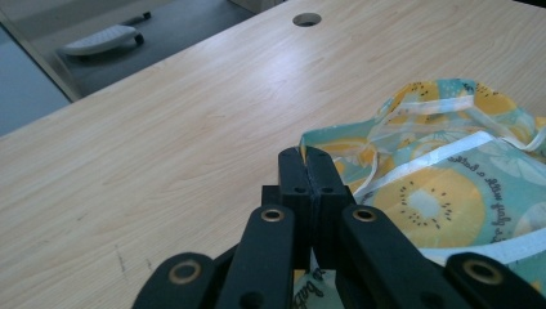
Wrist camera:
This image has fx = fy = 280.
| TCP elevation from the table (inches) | 5.6 |
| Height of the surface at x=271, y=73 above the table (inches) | 0.0 |
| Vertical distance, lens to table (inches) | 9.3 |
